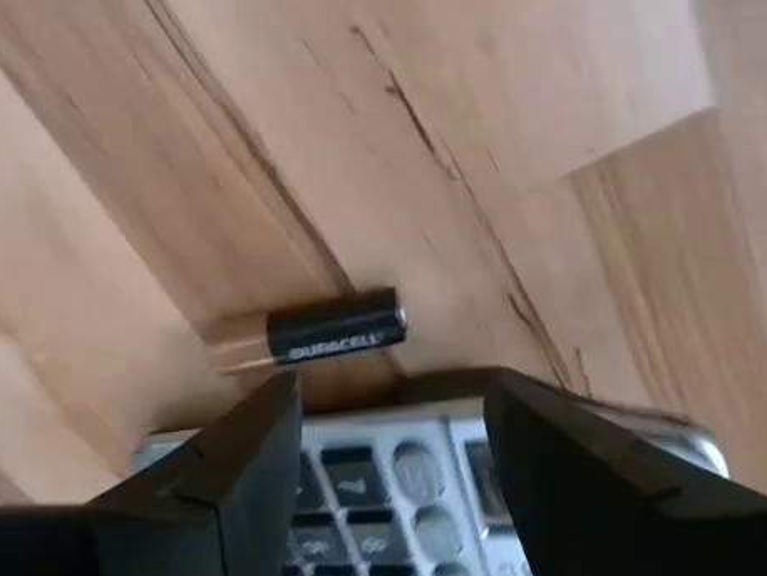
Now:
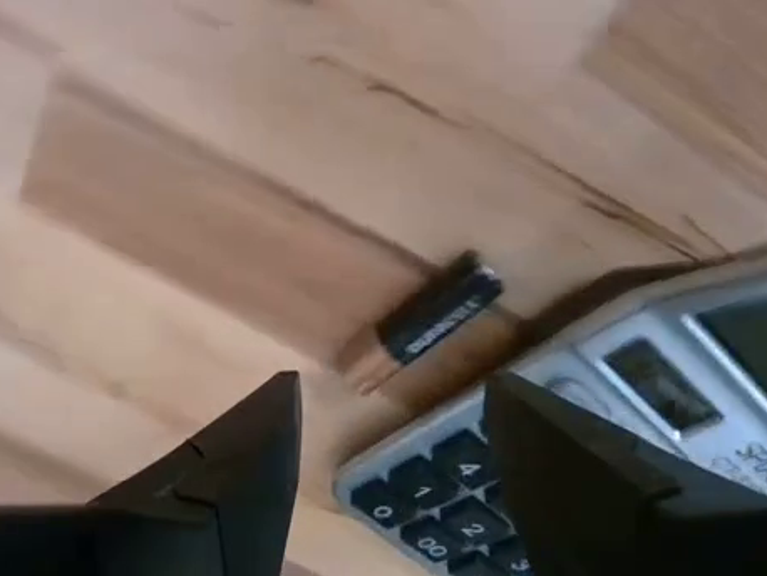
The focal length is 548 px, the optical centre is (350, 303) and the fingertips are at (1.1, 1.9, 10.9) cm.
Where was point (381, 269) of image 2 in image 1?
[301, 262]
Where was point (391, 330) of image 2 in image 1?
[281, 326]
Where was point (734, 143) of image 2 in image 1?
[642, 309]
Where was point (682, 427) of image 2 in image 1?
[491, 528]
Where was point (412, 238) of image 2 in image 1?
[343, 248]
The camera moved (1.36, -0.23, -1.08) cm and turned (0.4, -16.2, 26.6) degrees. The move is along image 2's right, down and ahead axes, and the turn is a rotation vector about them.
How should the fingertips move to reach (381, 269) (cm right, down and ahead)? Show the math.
In image 1: (301, 262)
Lens distortion: small
Without the rotation = (301, 262) rotated by (-0.4, 16.2, -26.6) degrees = (439, 256)
Parallax in x = 439 - 381 = 58 px
Pixels from centre = 439 - 350 = 89 px
Depth = (focal length * move right - pixels from centre * move ahead) / parallax = (548 * 1.36 - 89 * (-1.08)) / 58 = (745.28 - (-96.12)) / 58 = 841.4 / 58 = 14.5 cm
Right of the camera = (x - centre x) * depth / focal length = (381 - 350) * 14.5 / 548 = 0.8 cm
Down from the camera = (y - centre y) * depth / focal length = (269 - 303) * 14.5 / 548 = -0.9 cm
Offset = (right, down, depth) - fingertips = (0.8, -0.9, 14.5) - (1.1, 1.9, 10.9) = (-0.3, -2.8, 3.6) cm
Between the fingers? no
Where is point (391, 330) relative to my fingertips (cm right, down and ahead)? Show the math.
In image 1: (281, 326)
Lens distortion: small
Without the rotation = (281, 326) rotated by (-0.4, 16.2, -26.6) degrees = (450, 323)
Parallax in x = 450 - 391 = 59 px
Pixels from centre = 450 - 350 = 100 px
Depth = (focal length * move right - pixels from centre * move ahead) / parallax = (548 * 1.36 - 100 * (-1.08)) / 59 = (745.28 - (-108)) / 59 = 853.28 / 59 = 14.5 cm
Right of the camera = (x - centre x) * depth / focal length = (391 - 350) * 14.5 / 548 = 1.1 cm
Down from the camera = (y - centre y) * depth / focal length = (330 - 303) * 14.5 / 548 = 0.7 cm
Offset = (right, down, depth) - fingertips = (1.1, 0.7, 14.5) - (1.1, 1.9, 10.9) = (0.0, -1.2, 3.6) cm
Between the fingers? no
